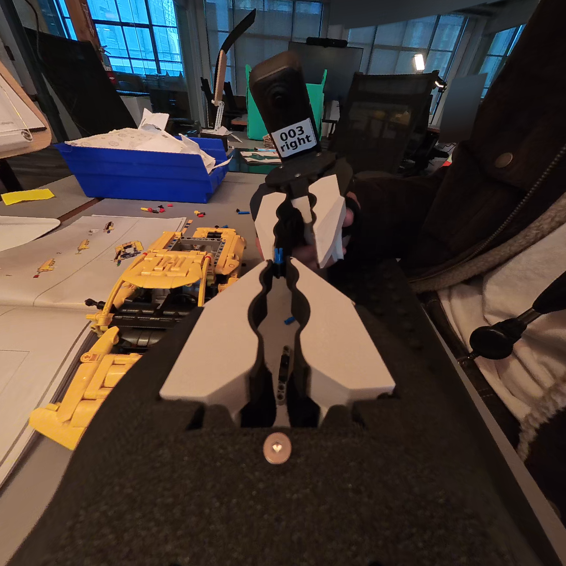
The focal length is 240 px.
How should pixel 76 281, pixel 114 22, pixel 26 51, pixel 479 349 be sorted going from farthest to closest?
pixel 114 22
pixel 26 51
pixel 76 281
pixel 479 349

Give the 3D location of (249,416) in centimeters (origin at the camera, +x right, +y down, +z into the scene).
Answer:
(-2.7, 10.5, 18.7)

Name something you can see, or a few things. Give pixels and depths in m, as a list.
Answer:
- blue pin [278,254]: 0.143 m
- black beam [283,373]: 0.208 m
- half-built yellow car [171,275]: 0.218 m

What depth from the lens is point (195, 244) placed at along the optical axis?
32.1cm

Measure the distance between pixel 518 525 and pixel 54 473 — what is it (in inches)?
10.89

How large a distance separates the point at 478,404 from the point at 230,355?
0.241m

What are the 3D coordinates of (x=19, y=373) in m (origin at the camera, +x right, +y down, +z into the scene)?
(-0.209, 0.072, 0.188)

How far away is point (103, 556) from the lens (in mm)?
37

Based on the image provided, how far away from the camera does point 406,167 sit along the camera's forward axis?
123.03 inches

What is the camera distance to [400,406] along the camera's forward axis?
0.061 meters

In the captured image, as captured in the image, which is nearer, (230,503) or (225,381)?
(230,503)

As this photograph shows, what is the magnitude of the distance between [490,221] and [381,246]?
11.8 cm

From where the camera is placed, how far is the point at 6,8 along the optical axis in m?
0.471

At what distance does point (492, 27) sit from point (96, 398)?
7.769 metres

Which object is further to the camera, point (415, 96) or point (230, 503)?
point (415, 96)

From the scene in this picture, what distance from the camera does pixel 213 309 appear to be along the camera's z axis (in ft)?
0.307

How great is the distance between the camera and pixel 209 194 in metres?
0.539

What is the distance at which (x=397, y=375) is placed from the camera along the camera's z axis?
0.226 feet
